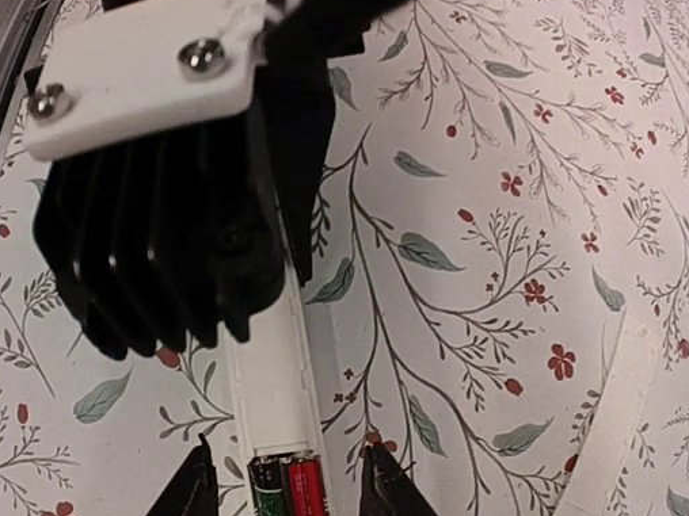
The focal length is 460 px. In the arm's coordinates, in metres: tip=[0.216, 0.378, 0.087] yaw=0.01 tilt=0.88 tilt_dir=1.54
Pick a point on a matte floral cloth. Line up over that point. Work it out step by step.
Matte floral cloth: at (516, 198)
Spot straight below the gripper: (279, 451)
Error right in the image: about 0.122 m
Error up in the image: about 0.109 m
Image right, in the arm's axes = (cos(yaw), sin(yaw)) = (cos(0.01), sin(0.01)) = (1.000, 0.010)
Image up, in the arm's axes = (-sin(yaw), cos(yaw)) = (-0.010, 1.000)
Move = error right * image right + error up * image up = 0.122 * (1.000, 0.010) + 0.109 * (-0.010, 1.000) = (0.121, 0.110) m
Target = tip + move = (0.216, 0.378) + (0.121, 0.110) = (0.337, 0.488) m
Distance to move = sqrt(0.121^2 + 0.110^2) = 0.164 m
Lined up to begin with (within 0.02 m)? 0.164 >= 0.02, so no
